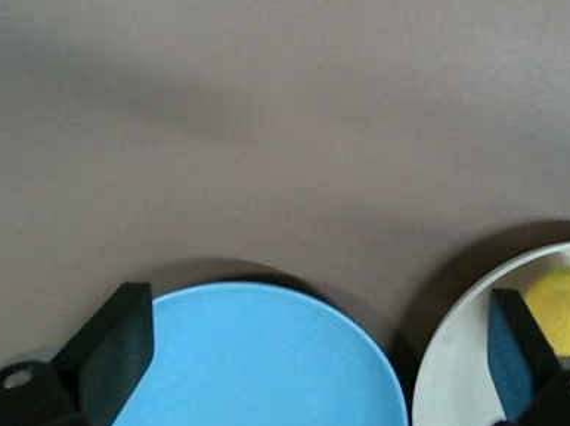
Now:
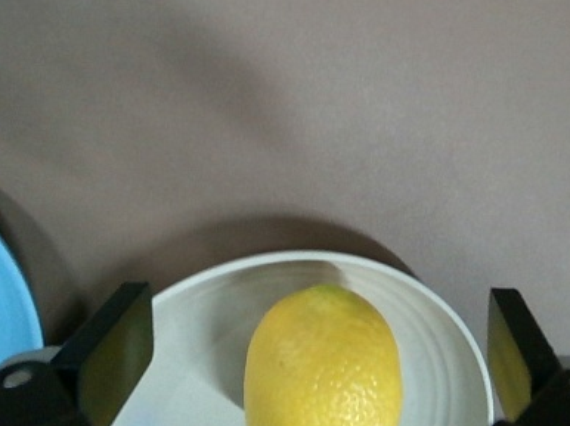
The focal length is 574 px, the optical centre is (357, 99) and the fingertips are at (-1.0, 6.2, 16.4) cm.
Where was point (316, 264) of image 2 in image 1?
[546, 257]
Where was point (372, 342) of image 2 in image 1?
out of view
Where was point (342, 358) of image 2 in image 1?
out of view
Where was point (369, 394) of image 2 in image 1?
out of view
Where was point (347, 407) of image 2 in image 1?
out of view
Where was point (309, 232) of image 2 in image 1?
[532, 235]
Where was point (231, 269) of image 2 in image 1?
[488, 282]
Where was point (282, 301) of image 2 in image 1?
[531, 291]
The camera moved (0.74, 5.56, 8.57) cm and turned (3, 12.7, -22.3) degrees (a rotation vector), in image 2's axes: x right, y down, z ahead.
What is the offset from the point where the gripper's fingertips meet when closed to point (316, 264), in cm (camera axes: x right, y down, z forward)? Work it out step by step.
Same point in image 1: (546, 257)
Lens distortion: small
With the camera's turn undone = (546, 257) rotated by (-3, -12.7, 22.3) degrees = (340, 318)
Shift in y = 318 - 264 = 54 px
Pixels from centre = 318 - 99 = 219 px
Depth = (focal length * move down - pixels from centre * move ahead) / shift = (574 * 5.56 - 219 * 8.57) / 54 = (3191.44 - 1876.83) / 54 = 1314.61 / 54 = 24.3 cm
Right of the camera = (x - centre x) * depth / focal length = (316 - 357) * 24.3 / 574 = -1.7 cm
Down from the camera = (y - centre y) * depth / focal length = (264 - 99) * 24.3 / 574 = 7.0 cm
From the fingertips = (right, down, depth) - fingertips = (-1.7, 7.0, 24.3) - (-1.0, 6.2, 16.4) = (-0.7, 0.8, 7.9) cm
Would closing now pinch that exact spot? no
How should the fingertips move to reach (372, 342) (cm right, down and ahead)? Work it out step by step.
Same point in image 1: out of view, so can't triangulate
Estimated depth ≈ 21.2 cm
Right of the camera = (x - centre x) * depth / focal length = (372 - 357) * 21.2 / 574 = 0.6 cm
Down from the camera = (y - centre y) * depth / focal length = (342 - 99) * 21.2 / 574 = 9.0 cm
From the fingertips = (right, down, depth) - fingertips = (0.6, 9.0, 21.2) - (-1.0, 6.2, 16.4) = (1.6, 2.8, 4.8) cm
Would closing now pinch that exact spot? no
